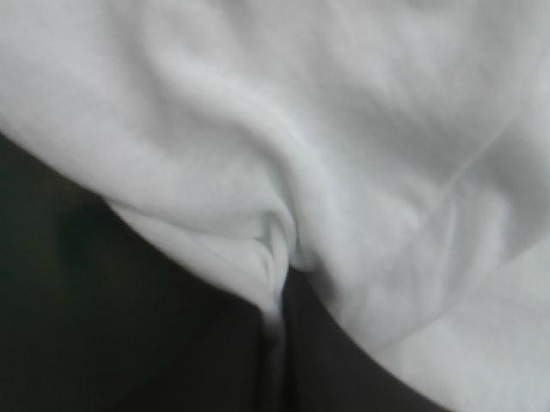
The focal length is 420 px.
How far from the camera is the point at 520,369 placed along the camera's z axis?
0.119 metres

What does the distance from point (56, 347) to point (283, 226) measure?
0.217 feet

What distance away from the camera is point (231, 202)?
101mm

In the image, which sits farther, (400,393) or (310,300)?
(310,300)

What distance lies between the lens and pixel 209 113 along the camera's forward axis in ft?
0.318

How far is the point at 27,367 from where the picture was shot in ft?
0.363

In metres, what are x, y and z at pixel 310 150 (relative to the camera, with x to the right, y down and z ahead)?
(0.009, -0.008, 0.103)

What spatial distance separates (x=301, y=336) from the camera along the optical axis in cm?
8.1

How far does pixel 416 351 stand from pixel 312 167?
0.061 m

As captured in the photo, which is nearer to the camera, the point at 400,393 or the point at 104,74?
the point at 400,393

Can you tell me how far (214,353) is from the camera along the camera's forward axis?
2.96 inches

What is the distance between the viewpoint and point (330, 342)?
0.079 metres

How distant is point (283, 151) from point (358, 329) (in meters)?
0.053

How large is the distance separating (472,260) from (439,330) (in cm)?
2.2

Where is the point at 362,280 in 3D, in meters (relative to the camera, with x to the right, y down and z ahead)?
(0.024, 0.025, 0.111)

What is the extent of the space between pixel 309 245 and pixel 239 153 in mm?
29

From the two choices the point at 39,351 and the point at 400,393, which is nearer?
the point at 400,393

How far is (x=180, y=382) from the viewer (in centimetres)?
6.6

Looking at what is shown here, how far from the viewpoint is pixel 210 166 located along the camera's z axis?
3.98 inches

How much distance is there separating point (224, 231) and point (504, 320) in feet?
0.264

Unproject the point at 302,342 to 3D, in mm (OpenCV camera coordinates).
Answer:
(6, 29, 79)
